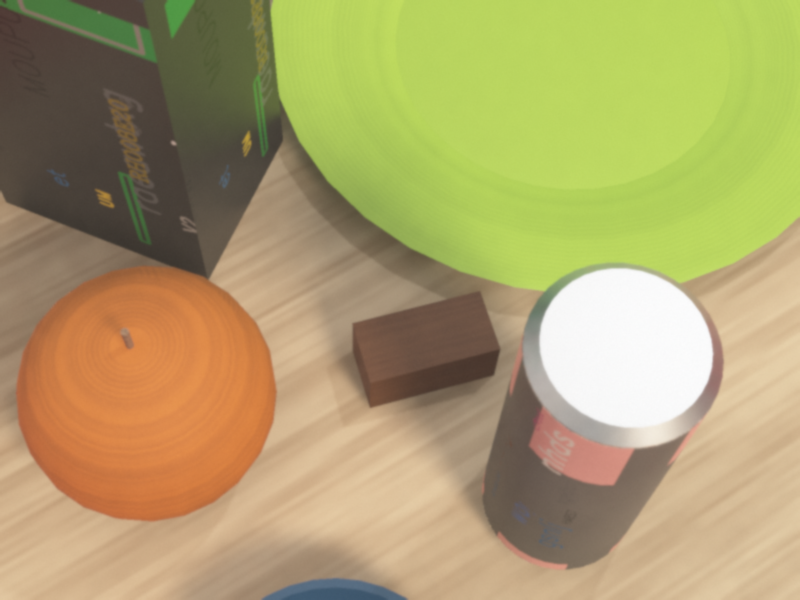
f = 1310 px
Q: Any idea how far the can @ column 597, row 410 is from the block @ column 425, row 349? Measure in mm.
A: They're about 132 mm apart.
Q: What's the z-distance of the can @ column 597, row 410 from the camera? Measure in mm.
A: About 331 mm.
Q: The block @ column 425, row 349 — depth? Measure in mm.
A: The block @ column 425, row 349 sits about 457 mm away.
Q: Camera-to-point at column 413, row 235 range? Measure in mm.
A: Roughly 487 mm from the viewpoint.
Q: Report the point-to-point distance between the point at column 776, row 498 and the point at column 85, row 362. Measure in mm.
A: roughly 244 mm
